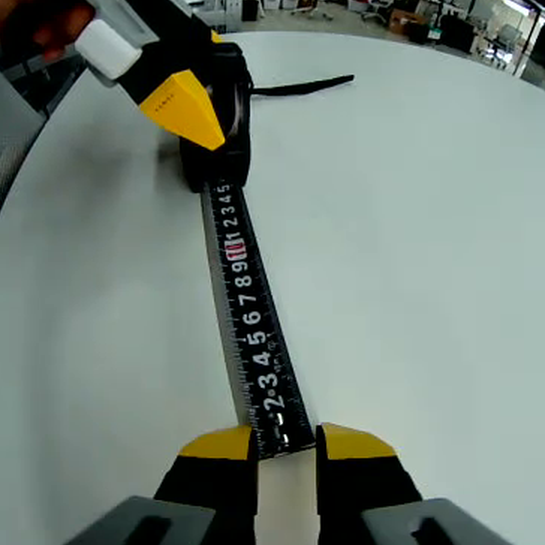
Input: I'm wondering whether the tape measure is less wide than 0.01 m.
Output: no
